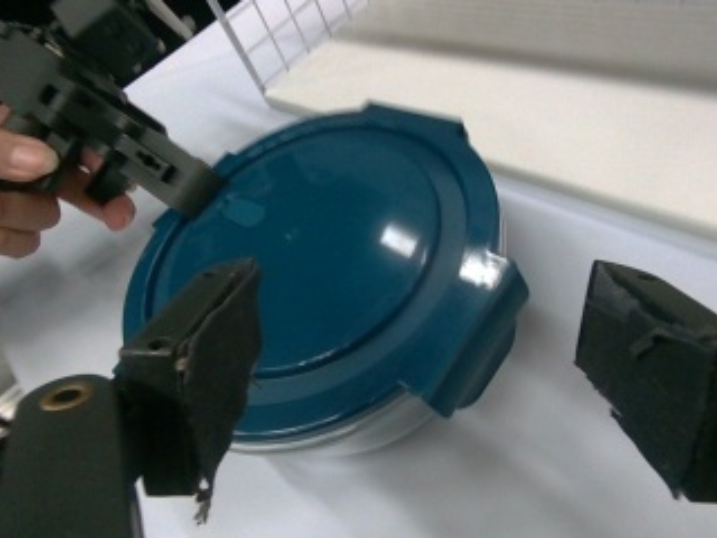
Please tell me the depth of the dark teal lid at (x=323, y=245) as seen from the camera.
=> 173 mm
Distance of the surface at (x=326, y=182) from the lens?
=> 193 mm
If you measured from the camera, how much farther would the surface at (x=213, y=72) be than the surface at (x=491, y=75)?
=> 175 mm
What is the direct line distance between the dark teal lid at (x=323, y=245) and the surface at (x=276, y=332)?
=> 36 mm
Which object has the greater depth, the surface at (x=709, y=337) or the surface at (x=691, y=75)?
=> the surface at (x=691, y=75)
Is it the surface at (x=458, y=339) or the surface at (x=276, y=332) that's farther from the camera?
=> the surface at (x=276, y=332)
